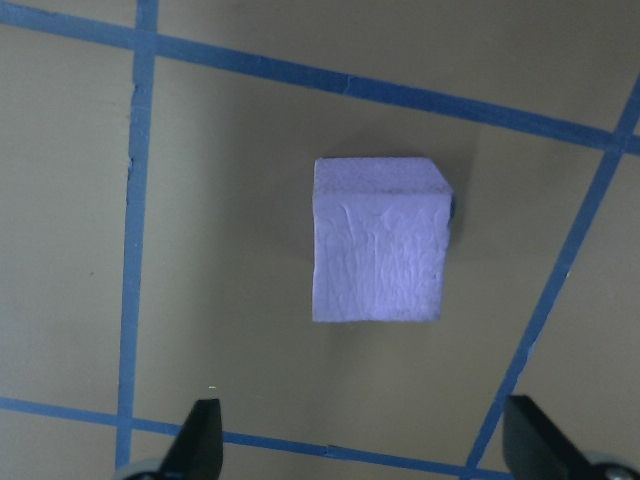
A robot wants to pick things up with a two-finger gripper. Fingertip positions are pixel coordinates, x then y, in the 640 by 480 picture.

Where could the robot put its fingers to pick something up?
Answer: [[292, 232], [455, 233]]

